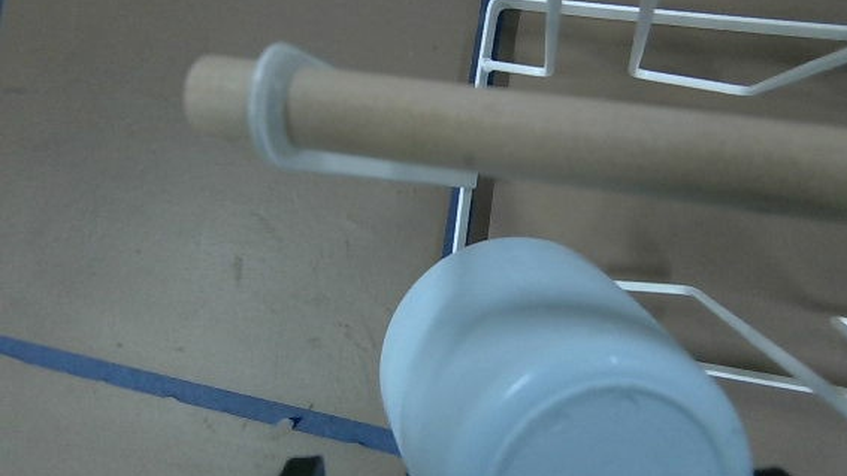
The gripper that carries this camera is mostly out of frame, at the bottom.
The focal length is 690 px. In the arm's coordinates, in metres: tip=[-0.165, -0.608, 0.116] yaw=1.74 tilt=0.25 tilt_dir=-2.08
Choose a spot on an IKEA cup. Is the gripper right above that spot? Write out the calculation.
IKEA cup: pixel (559, 443)
Spot straight below the gripper: (533, 474)
Offset right in the picture ≈ 0.010 m
Offset up in the picture ≈ 0.020 m
Picture right, in the arm's axes = (cos(yaw), sin(yaw)) = (cos(1.74), sin(1.74)) = (-0.168, 0.986)
Picture up, in the arm's axes = (-sin(yaw), cos(yaw)) = (-0.986, -0.168)
Move = offset right * picture right + offset up * picture up = 0.010 * (-0.168, 0.986) + 0.020 * (-0.986, -0.168) = (-0.021, 0.007) m
Goal = tip + move = (-0.165, -0.608) + (-0.021, 0.007) = (-0.186, -0.601) m
Length of the move = sqrt((-0.021)^2 + 0.007^2) = 0.022 m
Lined up (within 0.02 m)? 0.022 >= 0.02, so no
